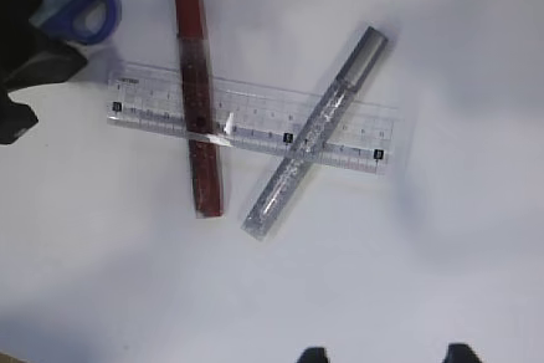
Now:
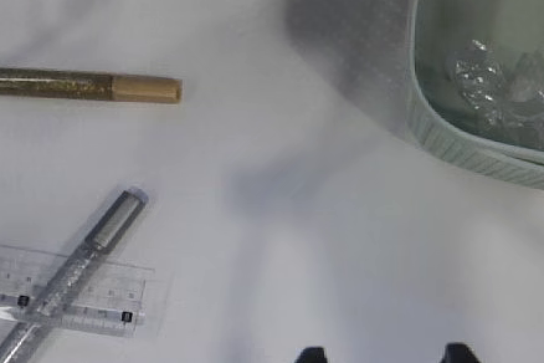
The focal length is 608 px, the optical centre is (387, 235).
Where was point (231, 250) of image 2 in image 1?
[474, 86]
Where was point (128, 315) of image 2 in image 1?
[379, 152]
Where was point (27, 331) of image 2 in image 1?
[293, 166]
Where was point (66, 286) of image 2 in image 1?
[322, 125]
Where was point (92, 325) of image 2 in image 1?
[348, 161]
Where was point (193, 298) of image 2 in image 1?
[436, 137]
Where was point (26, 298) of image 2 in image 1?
[290, 136]
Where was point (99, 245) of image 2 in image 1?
[349, 84]
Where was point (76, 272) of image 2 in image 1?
[330, 111]
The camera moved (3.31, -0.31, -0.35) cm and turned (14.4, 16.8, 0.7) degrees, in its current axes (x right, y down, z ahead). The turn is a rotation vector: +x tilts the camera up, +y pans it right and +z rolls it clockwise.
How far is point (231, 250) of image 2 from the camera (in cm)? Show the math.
Same point in image 1: (474, 86)
Lens distortion: small
Without the rotation = (474, 86) rotated by (-14.4, -16.8, -0.7) degrees = (293, 243)
Disparity in x = 293 - 231 = 62 px
Pixels from centre = 293 - 387 = -94 px
Depth = (focal length · move right - pixels from centre · move ahead) / disparity = (608 · 3.31 - (-94) · (-0.35)) / 62 = (2012.48 - 32.9) / 62 = 1979.58 / 62 = 31.9 cm
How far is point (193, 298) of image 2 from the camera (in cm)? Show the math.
Same point in image 1: (436, 137)
Lens distortion: small
Without the rotation = (436, 137) rotated by (-14.4, -16.8, -0.7) degrees = (255, 292)
Disparity in x = 255 - 193 = 62 px
Pixels from centre = 255 - 387 = -132 px
Depth = (focal length · move right - pixels from centre · move ahead) / disparity = (608 · 3.31 - (-132) · (-0.35)) / 62 = (2012.48 - 46.2) / 62 = 1966.28 / 62 = 31.7 cm
